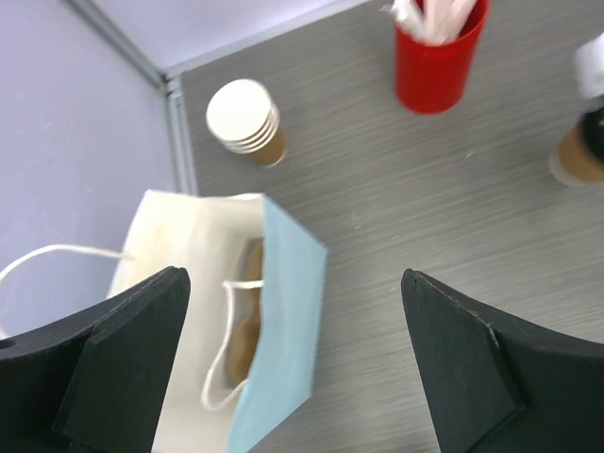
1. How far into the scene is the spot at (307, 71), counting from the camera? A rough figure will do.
Around 0.63 m.
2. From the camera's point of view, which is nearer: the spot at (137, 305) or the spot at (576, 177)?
the spot at (137, 305)
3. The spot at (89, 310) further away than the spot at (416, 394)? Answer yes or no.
no
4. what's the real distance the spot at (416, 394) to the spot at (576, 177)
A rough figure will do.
About 0.33 m, straight-line.
